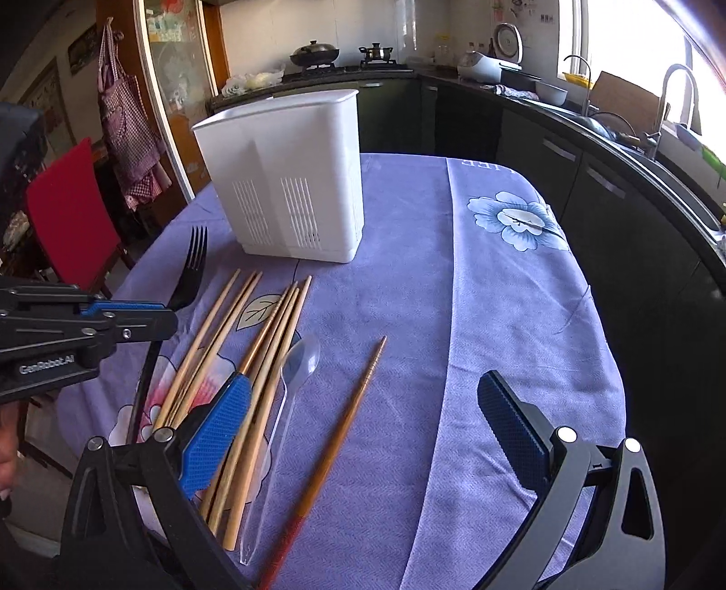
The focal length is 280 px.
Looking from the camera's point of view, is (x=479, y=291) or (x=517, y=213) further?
(x=517, y=213)

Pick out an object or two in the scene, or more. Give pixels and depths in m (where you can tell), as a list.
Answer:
- clear plastic spoon [291, 386]
- caddy [291, 182]: 0.210 m
- single darker chopstick [336, 449]: 0.163 m
- fork [191, 270]: 0.151 m

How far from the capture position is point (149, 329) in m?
0.122

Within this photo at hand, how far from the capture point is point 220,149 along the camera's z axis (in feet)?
0.633

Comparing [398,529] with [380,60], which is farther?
[380,60]

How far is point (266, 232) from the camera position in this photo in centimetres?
26.4

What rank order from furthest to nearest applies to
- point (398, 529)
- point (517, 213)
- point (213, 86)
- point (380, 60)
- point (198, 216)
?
point (380, 60) → point (213, 86) → point (198, 216) → point (517, 213) → point (398, 529)

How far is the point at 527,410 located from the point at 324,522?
0.461ft

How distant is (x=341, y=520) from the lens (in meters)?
0.134

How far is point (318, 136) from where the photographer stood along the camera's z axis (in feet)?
0.570

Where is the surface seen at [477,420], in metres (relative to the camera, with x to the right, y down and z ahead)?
(0.081, 0.084, 0.169)

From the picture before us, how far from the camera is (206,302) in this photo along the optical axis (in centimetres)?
25.8

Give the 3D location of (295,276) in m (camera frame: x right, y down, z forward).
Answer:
(-0.065, -0.023, 0.271)

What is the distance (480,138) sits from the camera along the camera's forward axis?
93.8 centimetres

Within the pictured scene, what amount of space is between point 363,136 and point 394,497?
1844mm

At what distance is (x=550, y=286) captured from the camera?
0.785 feet

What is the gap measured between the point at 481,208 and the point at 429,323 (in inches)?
8.09

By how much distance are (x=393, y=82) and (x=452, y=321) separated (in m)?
1.706
